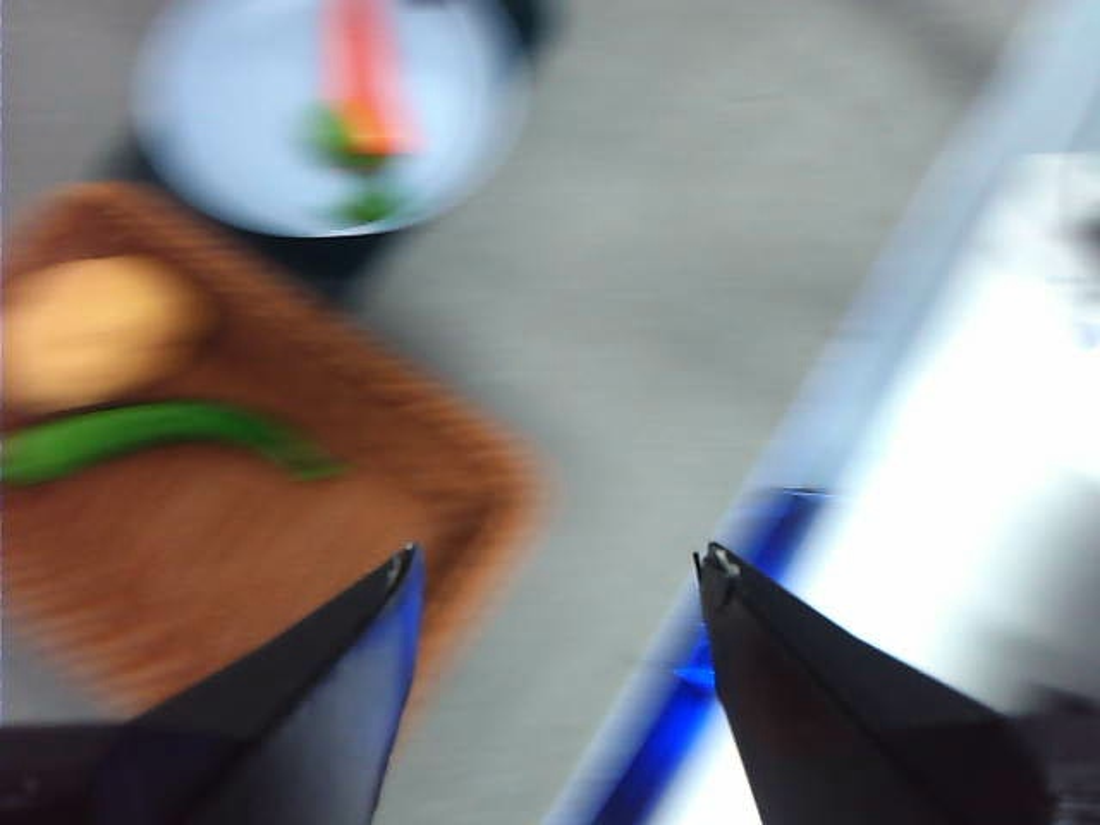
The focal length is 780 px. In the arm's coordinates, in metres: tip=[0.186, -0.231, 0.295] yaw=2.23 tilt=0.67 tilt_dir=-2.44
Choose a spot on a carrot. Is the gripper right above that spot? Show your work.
Carrot: at (363, 78)
Going straight down, the gripper lands at: (587, 632)
Error right in the picture ≈ -0.130 m
Error up in the picture ≈ 0.331 m
Picture right, in the arm's axes = (cos(yaw), sin(yaw)) = (cos(2.23), sin(2.23)) = (-0.612, 0.790)
Picture up, in the arm's axes = (-sin(yaw), cos(yaw)) = (-0.790, -0.612)
Move = error right × picture right + error up × picture up = -0.130 × (-0.612, 0.790) + 0.331 × (-0.790, -0.612) = (-0.182, -0.305) m
Goal = tip + move = (0.186, -0.231) + (-0.182, -0.305) = (0.004, -0.536) m
Distance to move = √((-0.182)² + (-0.305)²) = 0.355 m
Lined up (within 0.02 m)? 0.355 ≥ 0.02, so no
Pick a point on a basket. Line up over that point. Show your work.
Basket: at (260, 569)
Going straight down, the gripper lands at: (587, 632)
Error right in the picture ≈ -0.165 m
Error up in the picture ≈ 0.033 m
Picture right, in the arm's axes = (cos(yaw), sin(yaw)) = (cos(2.23), sin(2.23)) = (-0.612, 0.790)
Picture up, in the arm's axes = (-sin(yaw), cos(yaw)) = (-0.790, -0.612)
Move = error right × picture right + error up × picture up = -0.165 × (-0.612, 0.790) + 0.033 × (-0.790, -0.612) = (0.075, -0.151) m
Goal = tip + move = (0.186, -0.231) + (0.075, -0.151) = (0.261, -0.382) m
Distance to move = √(0.075² + (-0.151)²) = 0.169 m
Already lined up (within 0.02 m)? 0.169 ≥ 0.02, so no
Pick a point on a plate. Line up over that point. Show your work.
Plate: at (226, 140)
Going straight down, the gripper lands at: (587, 632)
Error right in the picture ≈ -0.207 m
Error up in the picture ≈ 0.283 m
Picture right, in the arm's axes = (cos(yaw), sin(yaw)) = (cos(2.23), sin(2.23)) = (-0.612, 0.790)
Picture up, in the arm's axes = (-sin(yaw), cos(yaw)) = (-0.790, -0.612)
Move = error right × picture right + error up × picture up = -0.207 × (-0.612, 0.790) + 0.283 × (-0.790, -0.612) = (-0.097, -0.337) m
Goal = tip + move = (0.186, -0.231) + (-0.097, -0.337) = (0.089, -0.568) m
Distance to move = √((-0.097)² + (-0.337)²) = 0.351 m
Already lined up (within 0.02 m)? 0.351 ≥ 0.02, so no
